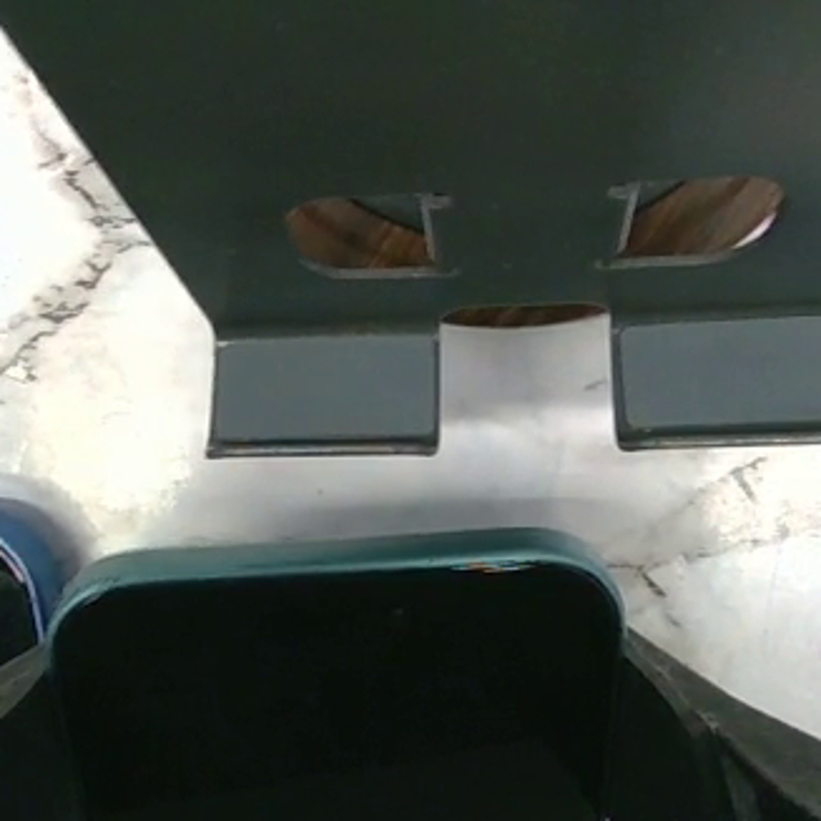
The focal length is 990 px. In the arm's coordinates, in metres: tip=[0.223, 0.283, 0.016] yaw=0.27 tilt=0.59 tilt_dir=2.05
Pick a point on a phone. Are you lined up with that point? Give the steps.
Phone: at (337, 741)
Where the gripper would land: (345, 652)
Error right in the picture ≈ 0.002 m
Error up in the picture ≈ -0.004 m
Picture right, in the arm's axes = (cos(yaw), sin(yaw)) = (cos(0.27), sin(0.27)) = (0.964, 0.267)
Picture up, in the arm's axes = (-sin(yaw), cos(yaw)) = (-0.267, 0.964)
Move = error right × picture right + error up × picture up = 0.002 × (0.964, 0.267) + (-0.004) × (-0.267, 0.964) = (0.003, -0.003) m
New position = tip + move = (0.223, 0.283) + (0.003, -0.003) = (0.226, 0.280) m
Length of the move = √(0.003² + (-0.003)²) = 0.004 m
Lined up (within 0.02 m)? 0.004 < 0.02, so yes
